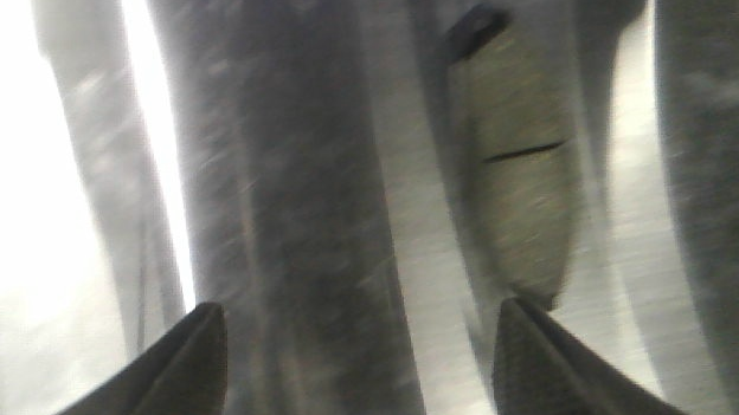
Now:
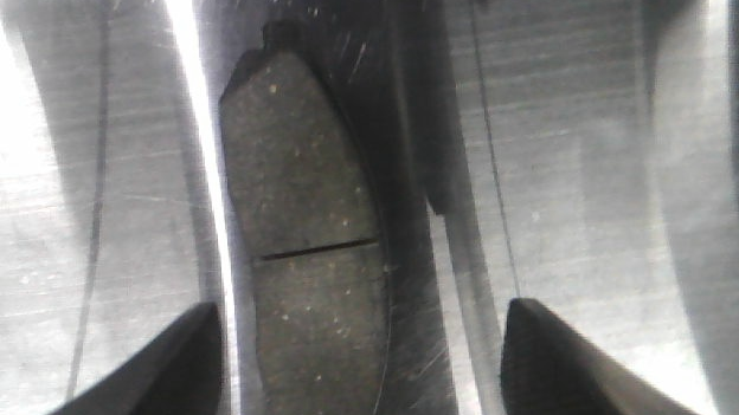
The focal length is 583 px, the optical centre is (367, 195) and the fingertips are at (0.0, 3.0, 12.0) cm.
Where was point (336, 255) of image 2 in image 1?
[540, 155]
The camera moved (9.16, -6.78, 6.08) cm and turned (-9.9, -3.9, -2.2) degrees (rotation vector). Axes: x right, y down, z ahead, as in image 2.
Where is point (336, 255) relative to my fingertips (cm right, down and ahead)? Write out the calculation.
In image 1: (540, 155)
Lens distortion: small
With the camera's turn undone = (540, 155) rotated by (9.9, 3.9, 2.2) degrees = (593, 57)
Shift in x = 593 - 336 = 257 px
Pixels from centre = 593 - 367 = 226 px
Depth = (focal length * move right - pixels from centre * move ahead) / shift = (583 * 9.16 - 226 * 6.08) / 257 = (5340.28 - 1374.08) / 257 = 3966.2 / 257 = 15.4 cm
Right of the camera = (x - centre x) * depth / focal length = (336 - 367) * 15.4 / 583 = -0.8 cm
Down from the camera = (y - centre y) * depth / focal length = (255 - 195) * 15.4 / 583 = 1.6 cm
From the fingertips = (right, down, depth) - fingertips = (-0.8, 1.6, 15.4) - (0.0, 3.0, 12.0) = (-0.8, -1.4, 3.4) cm
Between the fingers? no
